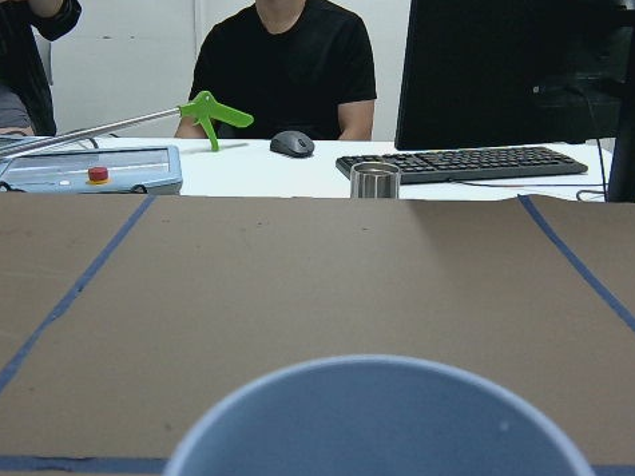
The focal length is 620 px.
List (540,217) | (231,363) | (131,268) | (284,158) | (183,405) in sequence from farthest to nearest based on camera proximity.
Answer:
(284,158)
(540,217)
(131,268)
(231,363)
(183,405)

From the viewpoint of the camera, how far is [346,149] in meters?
1.267

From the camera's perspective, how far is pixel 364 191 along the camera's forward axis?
27.43 inches

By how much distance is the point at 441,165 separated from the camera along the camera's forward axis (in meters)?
1.106

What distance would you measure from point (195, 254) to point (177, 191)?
468 millimetres

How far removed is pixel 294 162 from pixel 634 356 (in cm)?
84.8

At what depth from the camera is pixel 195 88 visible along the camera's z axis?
1.632m

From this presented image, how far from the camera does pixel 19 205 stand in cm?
63.3

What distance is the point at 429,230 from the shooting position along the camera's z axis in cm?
59.0

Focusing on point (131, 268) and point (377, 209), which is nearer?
point (131, 268)

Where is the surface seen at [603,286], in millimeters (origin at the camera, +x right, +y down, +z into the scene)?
(224, 38, 488)

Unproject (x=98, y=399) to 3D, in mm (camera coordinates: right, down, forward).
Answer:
(-121, 89, 344)

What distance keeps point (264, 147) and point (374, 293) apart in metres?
0.855

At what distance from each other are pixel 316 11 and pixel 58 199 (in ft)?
3.541

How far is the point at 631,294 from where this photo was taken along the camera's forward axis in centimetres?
47.3

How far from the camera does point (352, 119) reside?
153.1cm

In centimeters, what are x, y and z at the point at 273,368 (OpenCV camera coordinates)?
(-2.7, 7.8, 37.5)

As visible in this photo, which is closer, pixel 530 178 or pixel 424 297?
pixel 424 297

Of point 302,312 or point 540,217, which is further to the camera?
point 540,217

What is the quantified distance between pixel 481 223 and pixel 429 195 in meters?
0.397

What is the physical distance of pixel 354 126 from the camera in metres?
1.533

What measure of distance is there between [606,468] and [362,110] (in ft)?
4.291

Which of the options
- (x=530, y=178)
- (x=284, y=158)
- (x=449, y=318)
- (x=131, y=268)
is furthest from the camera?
(x=284, y=158)
